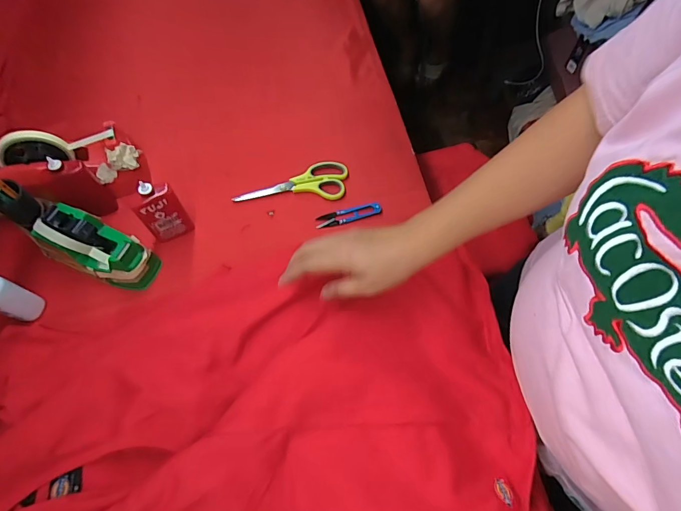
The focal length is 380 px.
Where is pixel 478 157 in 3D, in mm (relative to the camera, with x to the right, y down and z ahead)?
(313, -222, 869)

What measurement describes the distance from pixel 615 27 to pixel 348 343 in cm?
120.8

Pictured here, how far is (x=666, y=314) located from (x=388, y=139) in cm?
53.0

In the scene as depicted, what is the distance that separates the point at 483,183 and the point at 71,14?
0.997m

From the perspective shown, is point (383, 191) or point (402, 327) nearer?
point (402, 327)

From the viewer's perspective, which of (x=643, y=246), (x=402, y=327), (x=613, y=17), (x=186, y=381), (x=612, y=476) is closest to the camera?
(x=643, y=246)

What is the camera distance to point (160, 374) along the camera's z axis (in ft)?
1.491

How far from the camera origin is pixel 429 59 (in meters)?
1.494

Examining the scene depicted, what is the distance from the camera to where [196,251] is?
1.870ft

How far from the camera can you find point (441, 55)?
149.8 centimetres

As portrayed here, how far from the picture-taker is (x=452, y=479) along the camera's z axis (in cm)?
41.0

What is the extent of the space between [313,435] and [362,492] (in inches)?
3.01

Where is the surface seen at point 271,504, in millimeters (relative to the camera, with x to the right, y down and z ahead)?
(-74, 267, 413)

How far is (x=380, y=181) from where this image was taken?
0.636 m

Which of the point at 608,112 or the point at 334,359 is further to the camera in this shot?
the point at 334,359

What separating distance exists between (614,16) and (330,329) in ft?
4.060

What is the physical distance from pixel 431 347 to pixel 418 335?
22 millimetres

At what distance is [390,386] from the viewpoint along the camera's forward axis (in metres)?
0.461

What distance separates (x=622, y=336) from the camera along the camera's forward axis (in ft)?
0.762

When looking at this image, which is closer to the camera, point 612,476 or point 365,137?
point 612,476

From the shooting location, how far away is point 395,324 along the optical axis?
0.499m

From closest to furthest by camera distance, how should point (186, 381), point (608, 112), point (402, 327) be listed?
point (608, 112)
point (186, 381)
point (402, 327)

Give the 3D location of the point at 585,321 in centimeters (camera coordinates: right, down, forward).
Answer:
(16.4, 4.4, 25.9)
